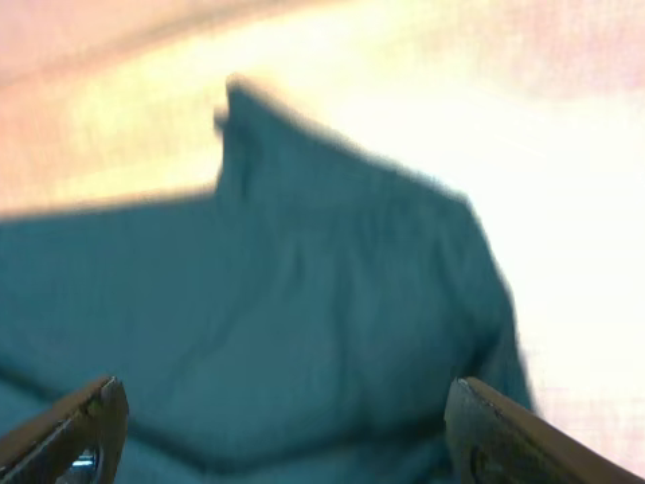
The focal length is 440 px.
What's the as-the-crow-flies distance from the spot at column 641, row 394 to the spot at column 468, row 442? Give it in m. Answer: 0.262 m
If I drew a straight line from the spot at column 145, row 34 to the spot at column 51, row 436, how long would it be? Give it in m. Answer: 0.435 m
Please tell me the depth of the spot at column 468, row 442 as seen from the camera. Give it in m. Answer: 0.088 m
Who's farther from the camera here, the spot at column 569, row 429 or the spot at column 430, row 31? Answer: the spot at column 430, row 31
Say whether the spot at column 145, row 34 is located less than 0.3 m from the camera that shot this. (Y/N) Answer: N
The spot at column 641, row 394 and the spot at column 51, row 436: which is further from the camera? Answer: the spot at column 641, row 394
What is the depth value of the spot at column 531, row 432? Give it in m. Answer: 0.070 m
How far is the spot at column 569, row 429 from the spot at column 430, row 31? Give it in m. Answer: 0.301 m
